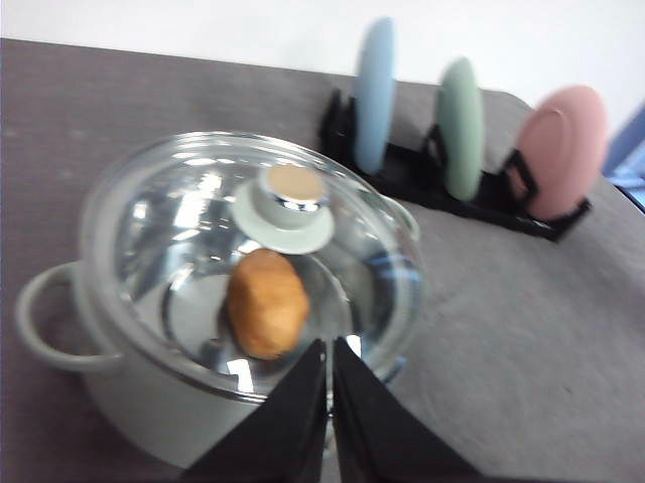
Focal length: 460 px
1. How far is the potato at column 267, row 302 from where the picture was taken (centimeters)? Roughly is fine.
34 centimeters.
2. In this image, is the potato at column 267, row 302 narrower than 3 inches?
Yes.
